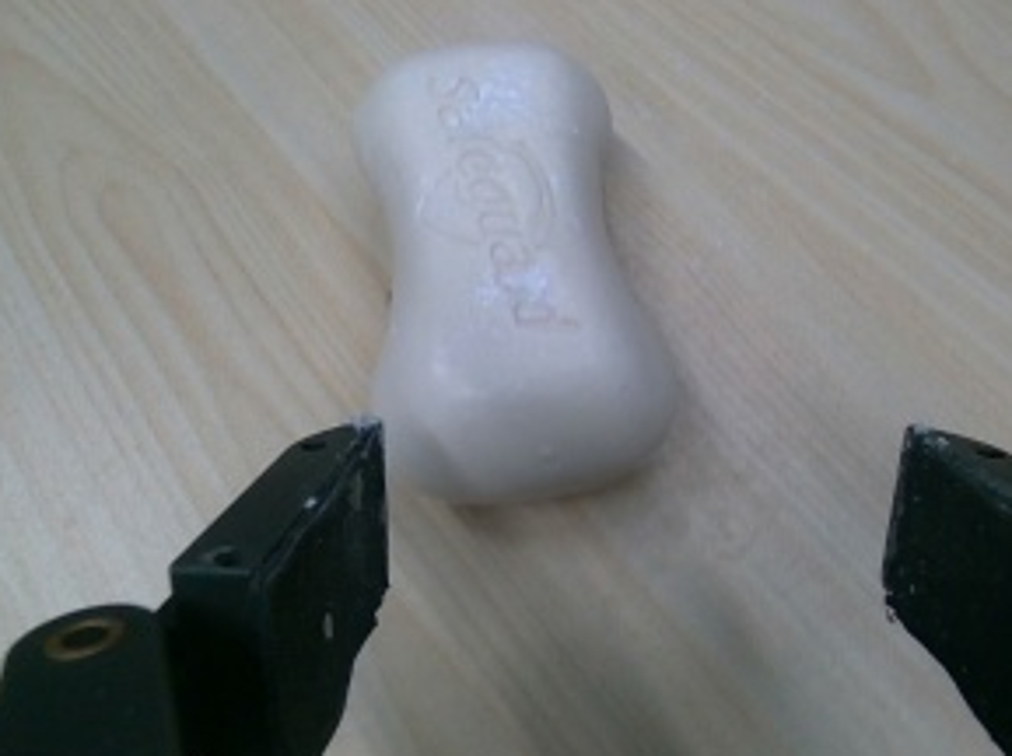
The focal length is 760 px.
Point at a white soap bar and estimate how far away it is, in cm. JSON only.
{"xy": [523, 383], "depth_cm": 12.0}
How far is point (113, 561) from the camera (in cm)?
13.5
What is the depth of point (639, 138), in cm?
17.5
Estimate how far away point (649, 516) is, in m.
0.141
